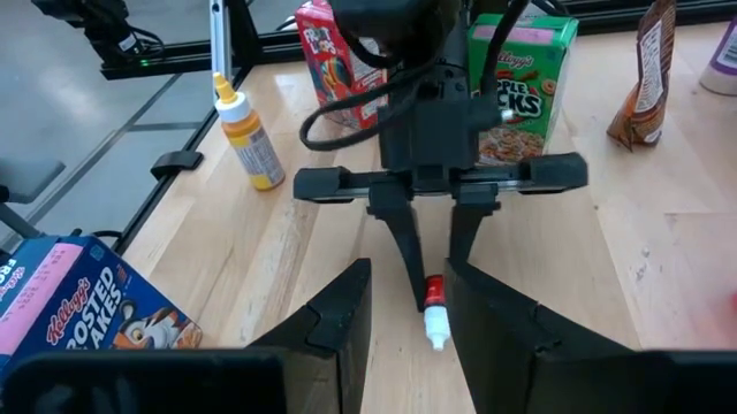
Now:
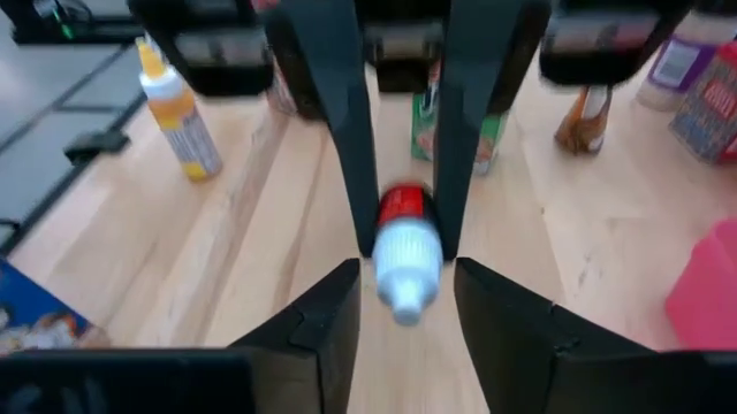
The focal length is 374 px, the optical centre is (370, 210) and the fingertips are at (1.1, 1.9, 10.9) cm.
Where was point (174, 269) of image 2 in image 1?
[250, 272]
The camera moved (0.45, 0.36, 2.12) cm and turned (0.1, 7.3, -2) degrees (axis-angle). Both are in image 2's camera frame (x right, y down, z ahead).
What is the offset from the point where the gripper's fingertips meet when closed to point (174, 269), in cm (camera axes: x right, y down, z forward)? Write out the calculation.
Match in image 1: (250, 272)
Lens distortion: small
With the camera's turn undone = (250, 272) rotated by (-0.1, -7.3, 2) degrees = (193, 271)
Parallax in x = 193 - 174 = 19 px
Pixels from centre = 193 - 370 = -177 px
Depth = (focal length · move right - pixels from centre · move ahead) / parallax = (374 · 0.45 - (-177) · 2.12) / 19 = (168.3 - (-375.24)) / 19 = 543.54 / 19 = 28.6 cm
Right of the camera ≈ -15.2 cm
Down from the camera ≈ 4.6 cm
From the fingertips = (right, down, depth) - fingertips = (-15.2, 4.6, 28.6) - (1.1, 1.9, 10.9) = (-16.3, 2.7, 17.7) cm
Would closing now pinch that exact spot? no
